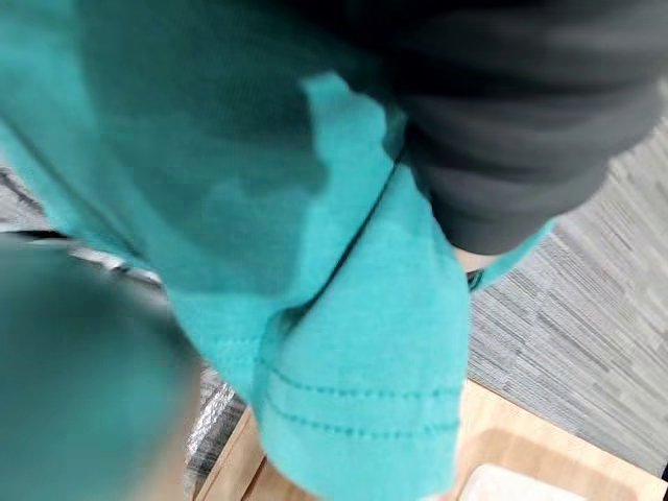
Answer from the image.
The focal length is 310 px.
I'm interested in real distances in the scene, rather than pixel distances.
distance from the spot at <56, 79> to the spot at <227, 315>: 6.4 centimeters
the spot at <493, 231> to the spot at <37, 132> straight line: 11.0 centimeters
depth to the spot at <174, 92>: 7.0 centimeters
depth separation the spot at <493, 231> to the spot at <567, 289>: 91.8 centimeters
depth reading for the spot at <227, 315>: 7.4 centimeters
